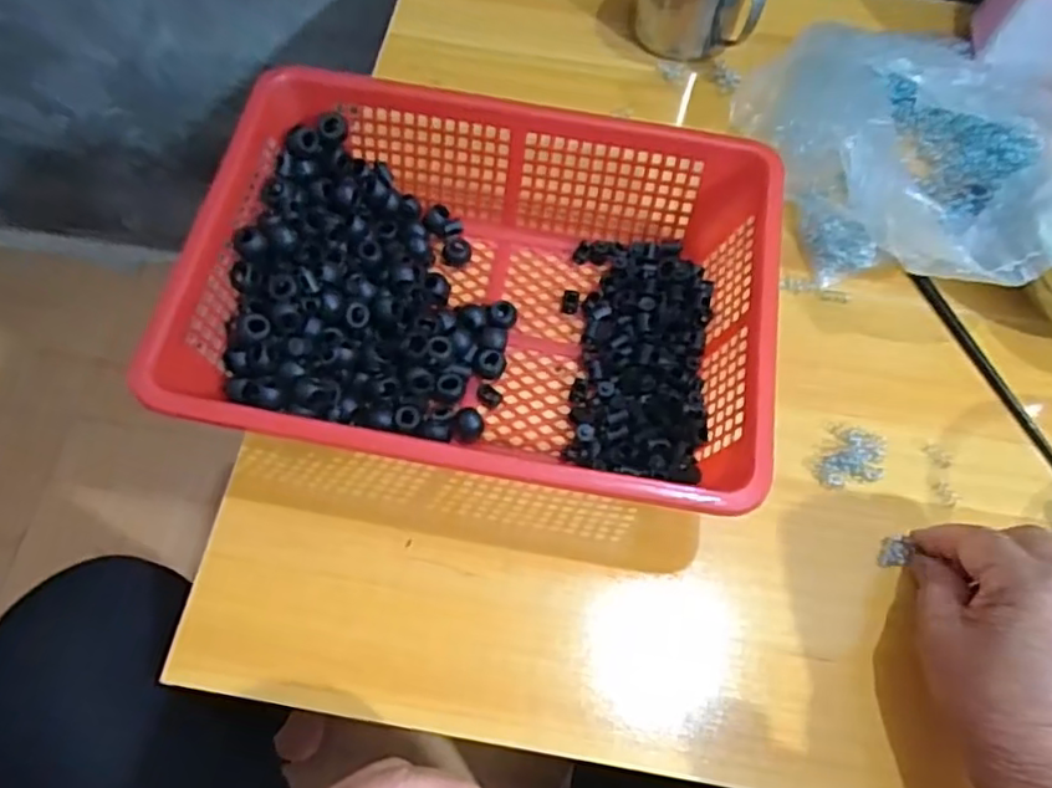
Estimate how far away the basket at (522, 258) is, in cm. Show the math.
Opposite edges: (183, 242), (778, 345)
Physical span ≈ 33.5 cm
Apparent span = √((778 − 183)² + (345 − 242)²) = 604 px
Focal length ≈ 760 px
Distance = focal length × physical span ÷ apparent span = 760 × 33.5 ÷ 604 = 42.2 cm
